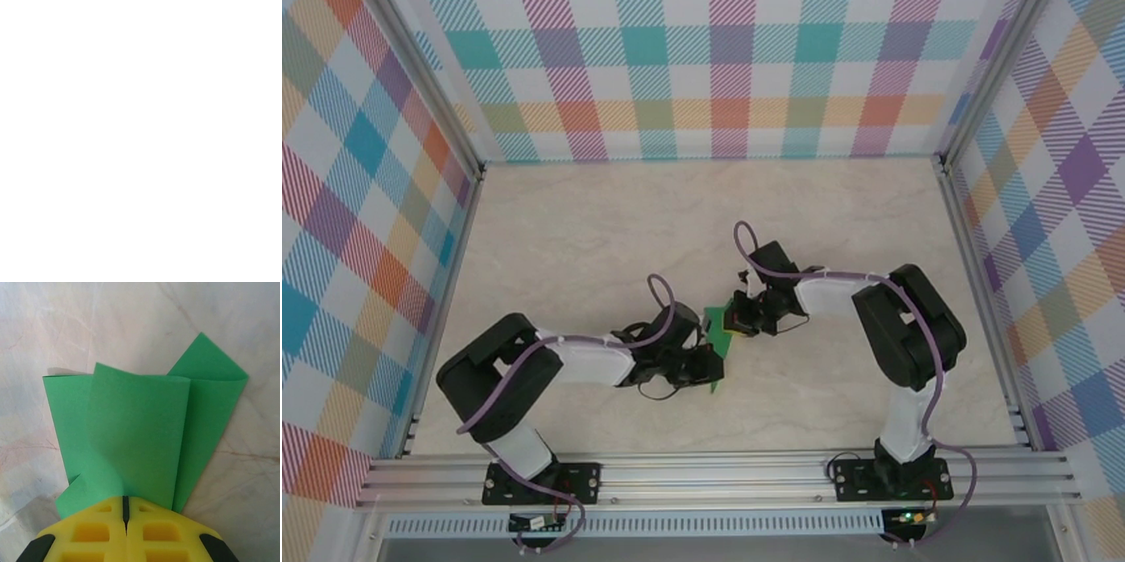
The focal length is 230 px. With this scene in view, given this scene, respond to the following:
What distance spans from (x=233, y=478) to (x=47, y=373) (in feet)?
0.266

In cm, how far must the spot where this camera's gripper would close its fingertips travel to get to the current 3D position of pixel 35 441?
6.7

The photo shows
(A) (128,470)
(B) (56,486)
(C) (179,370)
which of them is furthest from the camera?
(B) (56,486)

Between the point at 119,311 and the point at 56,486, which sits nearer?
the point at 119,311

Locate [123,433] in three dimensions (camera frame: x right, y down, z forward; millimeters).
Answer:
(-6, 4, 79)

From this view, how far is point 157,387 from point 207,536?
0.043 m

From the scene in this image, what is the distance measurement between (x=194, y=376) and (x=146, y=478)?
0.040 m

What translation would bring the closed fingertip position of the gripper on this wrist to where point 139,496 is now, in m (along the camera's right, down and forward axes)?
(0.005, -0.007, -0.007)

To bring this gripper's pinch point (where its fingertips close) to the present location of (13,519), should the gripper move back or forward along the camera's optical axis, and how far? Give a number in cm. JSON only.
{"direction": "forward", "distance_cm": 11.5}

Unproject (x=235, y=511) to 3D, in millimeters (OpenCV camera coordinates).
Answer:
(27, 25, 66)

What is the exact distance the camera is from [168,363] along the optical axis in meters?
0.063

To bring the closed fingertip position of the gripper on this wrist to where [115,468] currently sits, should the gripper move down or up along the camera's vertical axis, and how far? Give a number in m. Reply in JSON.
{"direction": "up", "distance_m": 0.017}

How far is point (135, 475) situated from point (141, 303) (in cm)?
5.5

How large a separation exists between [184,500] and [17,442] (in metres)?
0.115

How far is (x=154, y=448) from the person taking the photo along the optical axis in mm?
73

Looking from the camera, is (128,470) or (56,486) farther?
(56,486)

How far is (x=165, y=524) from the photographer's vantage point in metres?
0.071

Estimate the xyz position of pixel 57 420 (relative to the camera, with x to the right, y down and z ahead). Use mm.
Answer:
(-37, -1, 101)

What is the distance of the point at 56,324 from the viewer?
0.083 metres

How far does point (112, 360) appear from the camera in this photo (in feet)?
0.241

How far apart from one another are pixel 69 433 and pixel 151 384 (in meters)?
0.050

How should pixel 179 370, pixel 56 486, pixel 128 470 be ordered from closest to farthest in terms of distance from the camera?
1. pixel 179 370
2. pixel 128 470
3. pixel 56 486

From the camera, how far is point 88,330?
7.5 centimetres

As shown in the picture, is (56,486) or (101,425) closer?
(101,425)

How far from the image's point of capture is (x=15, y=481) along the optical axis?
168 mm

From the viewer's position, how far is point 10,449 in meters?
0.151

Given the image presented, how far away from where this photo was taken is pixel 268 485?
0.059 m
